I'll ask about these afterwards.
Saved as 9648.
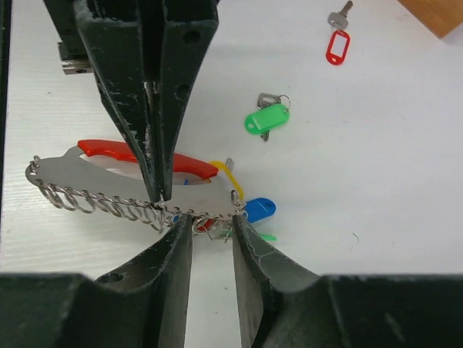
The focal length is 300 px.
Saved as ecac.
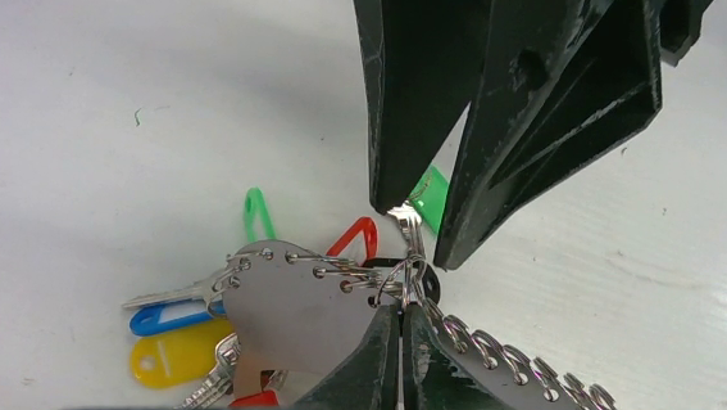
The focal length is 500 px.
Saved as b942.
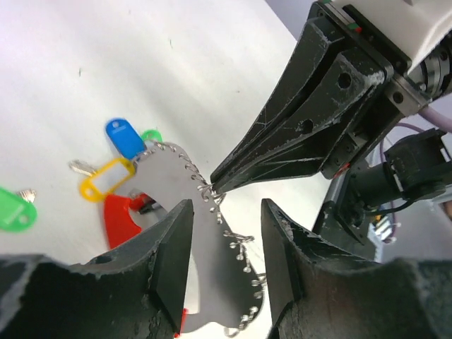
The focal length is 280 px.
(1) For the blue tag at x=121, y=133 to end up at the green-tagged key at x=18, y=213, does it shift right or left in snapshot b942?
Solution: Left.
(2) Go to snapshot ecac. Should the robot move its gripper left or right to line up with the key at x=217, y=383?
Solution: Left.
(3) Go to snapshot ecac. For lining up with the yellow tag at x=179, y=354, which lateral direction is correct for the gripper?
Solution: Left.
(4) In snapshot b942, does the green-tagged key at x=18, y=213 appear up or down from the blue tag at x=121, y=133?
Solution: Down.
